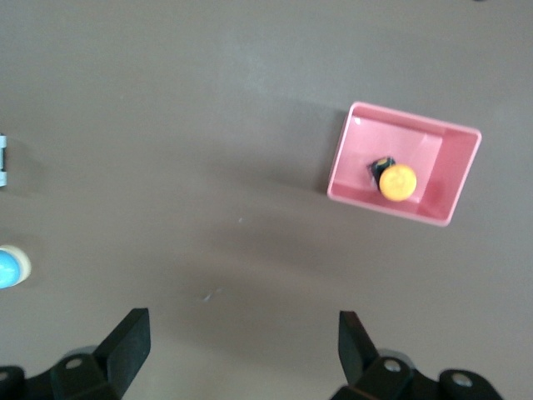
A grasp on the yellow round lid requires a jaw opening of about 3.9 cm.
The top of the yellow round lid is 8.1 cm above the table.
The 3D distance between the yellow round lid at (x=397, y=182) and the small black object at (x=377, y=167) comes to 4.1 cm.
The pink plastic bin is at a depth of 40.5 cm.
